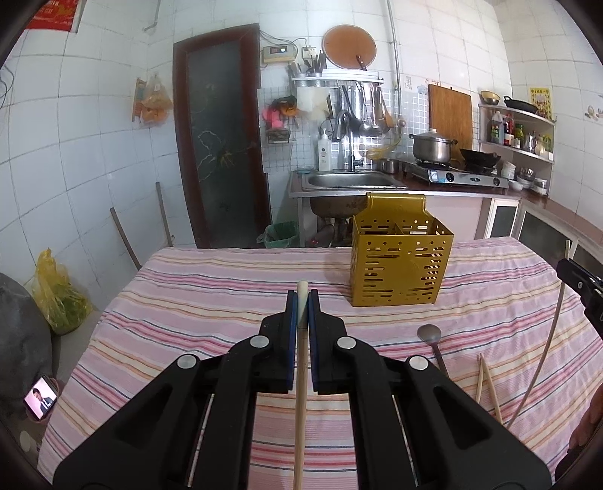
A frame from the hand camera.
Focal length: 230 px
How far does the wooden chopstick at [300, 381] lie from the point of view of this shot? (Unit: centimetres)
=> Roughly 10.1 centimetres.
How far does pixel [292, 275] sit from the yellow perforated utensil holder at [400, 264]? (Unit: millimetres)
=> 204 millimetres or so.
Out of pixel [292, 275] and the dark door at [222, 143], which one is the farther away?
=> the dark door at [222, 143]
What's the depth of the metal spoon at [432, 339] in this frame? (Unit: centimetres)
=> The metal spoon at [432, 339] sits about 27.1 centimetres away.
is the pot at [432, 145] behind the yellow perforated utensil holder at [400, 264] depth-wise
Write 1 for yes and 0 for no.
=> 1
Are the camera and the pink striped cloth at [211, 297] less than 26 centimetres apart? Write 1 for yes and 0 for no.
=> 0
